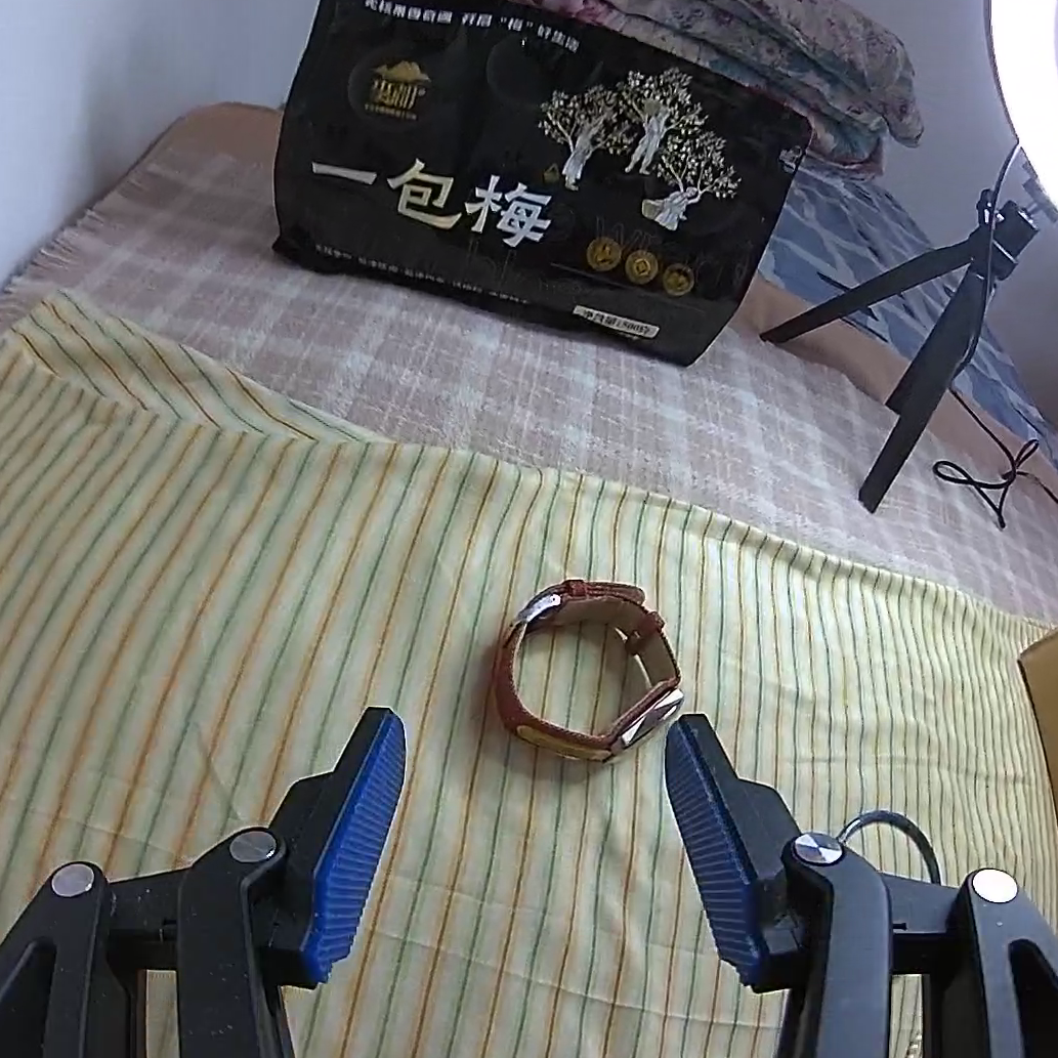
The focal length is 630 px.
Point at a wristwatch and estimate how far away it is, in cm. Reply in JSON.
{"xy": [577, 600], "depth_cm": 20.1}
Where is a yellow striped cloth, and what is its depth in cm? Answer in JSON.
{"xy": [110, 591], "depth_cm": 16.0}
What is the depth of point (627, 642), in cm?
21.4
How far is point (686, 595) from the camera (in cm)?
23.7
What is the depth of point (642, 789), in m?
0.19
